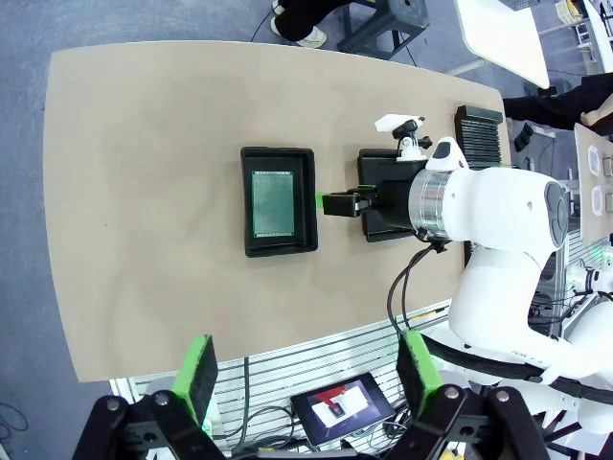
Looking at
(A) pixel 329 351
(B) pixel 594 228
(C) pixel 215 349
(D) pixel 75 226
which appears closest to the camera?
(D) pixel 75 226

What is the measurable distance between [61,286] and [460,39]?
270.3 cm

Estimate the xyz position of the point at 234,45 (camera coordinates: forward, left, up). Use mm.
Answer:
(576, 137, 358)

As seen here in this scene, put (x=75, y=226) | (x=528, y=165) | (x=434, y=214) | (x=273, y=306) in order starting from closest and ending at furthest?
(x=434, y=214)
(x=75, y=226)
(x=273, y=306)
(x=528, y=165)

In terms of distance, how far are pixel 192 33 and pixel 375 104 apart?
1.098 metres

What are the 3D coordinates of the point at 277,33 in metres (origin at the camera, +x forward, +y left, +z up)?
(1.485, 0.142, 0.984)

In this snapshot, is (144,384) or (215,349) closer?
(215,349)

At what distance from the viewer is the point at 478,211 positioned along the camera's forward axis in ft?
1.083

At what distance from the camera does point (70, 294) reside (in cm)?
48.4

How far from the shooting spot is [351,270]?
71.1 cm

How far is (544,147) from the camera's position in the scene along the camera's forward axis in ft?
8.543

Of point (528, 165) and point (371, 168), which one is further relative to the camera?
point (528, 165)

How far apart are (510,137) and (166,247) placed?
8.573ft

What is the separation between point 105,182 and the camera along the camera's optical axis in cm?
50.3

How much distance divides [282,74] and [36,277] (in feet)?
4.192

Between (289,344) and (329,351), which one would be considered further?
(329,351)

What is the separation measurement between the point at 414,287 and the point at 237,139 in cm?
52.2

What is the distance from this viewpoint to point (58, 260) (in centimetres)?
47.3

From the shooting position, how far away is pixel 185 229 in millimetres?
567

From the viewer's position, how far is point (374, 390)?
86.7cm

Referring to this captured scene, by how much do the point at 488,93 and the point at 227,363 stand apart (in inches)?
41.26

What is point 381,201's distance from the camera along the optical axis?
1.455 ft

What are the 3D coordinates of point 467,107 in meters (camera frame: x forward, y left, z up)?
(0.783, -0.418, 0.327)
